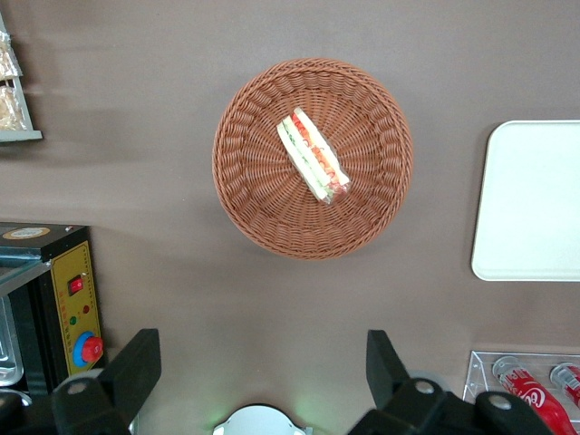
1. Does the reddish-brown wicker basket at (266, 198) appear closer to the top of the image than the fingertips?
Yes
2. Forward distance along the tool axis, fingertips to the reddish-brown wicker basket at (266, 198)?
About 42.1 cm
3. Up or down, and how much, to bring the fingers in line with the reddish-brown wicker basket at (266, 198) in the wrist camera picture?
Up 2.1 cm
